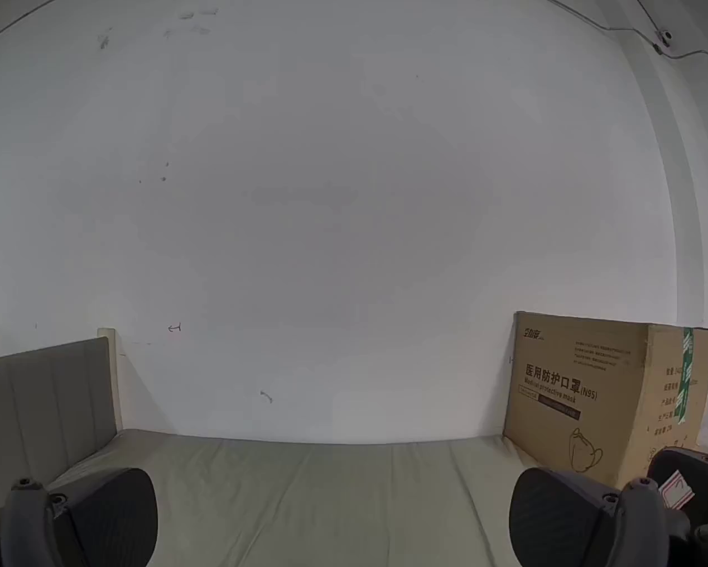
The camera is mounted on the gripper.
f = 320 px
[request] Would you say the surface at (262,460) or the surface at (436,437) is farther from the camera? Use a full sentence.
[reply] Of the surface at (262,460) and the surface at (436,437), the camera is farther from the surface at (436,437).
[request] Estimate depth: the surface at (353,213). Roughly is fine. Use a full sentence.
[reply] The surface at (353,213) lies at roughly 108 cm from the camera.
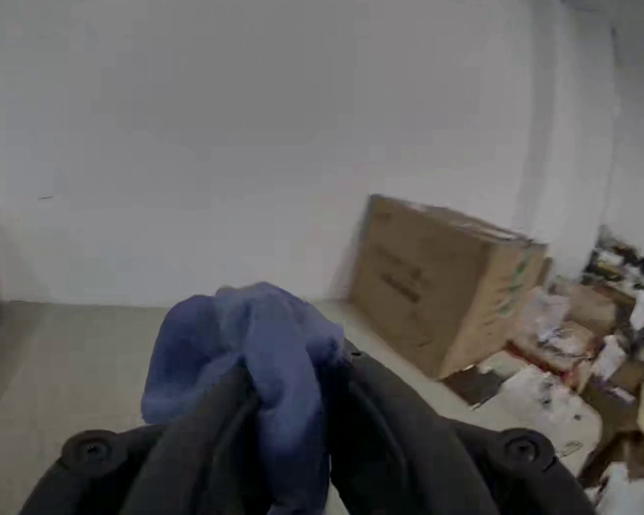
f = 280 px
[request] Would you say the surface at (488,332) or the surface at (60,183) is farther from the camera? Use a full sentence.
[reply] Of the surface at (488,332) and the surface at (60,183), the camera is farther from the surface at (488,332).
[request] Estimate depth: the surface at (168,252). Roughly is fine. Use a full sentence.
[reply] The surface at (168,252) lies at roughly 88 cm from the camera.
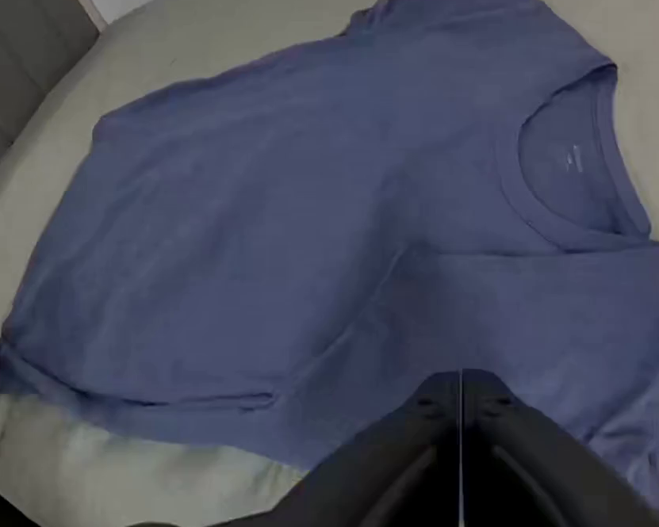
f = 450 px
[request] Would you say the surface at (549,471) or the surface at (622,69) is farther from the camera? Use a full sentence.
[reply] Of the surface at (549,471) and the surface at (622,69), the camera is farther from the surface at (622,69).
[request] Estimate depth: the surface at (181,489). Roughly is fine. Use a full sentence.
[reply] The surface at (181,489) lies at roughly 29 cm from the camera.
